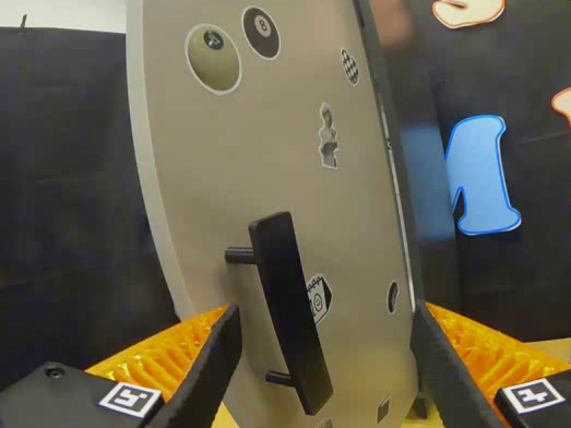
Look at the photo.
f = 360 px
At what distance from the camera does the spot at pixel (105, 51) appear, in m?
1.14 m.
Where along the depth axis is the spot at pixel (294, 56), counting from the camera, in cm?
27 cm.
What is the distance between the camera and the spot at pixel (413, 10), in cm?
66 cm.
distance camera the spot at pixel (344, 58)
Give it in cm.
35 cm.
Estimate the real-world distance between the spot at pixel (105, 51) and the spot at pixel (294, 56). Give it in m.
1.27 m.
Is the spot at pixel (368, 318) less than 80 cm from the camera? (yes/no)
Yes.
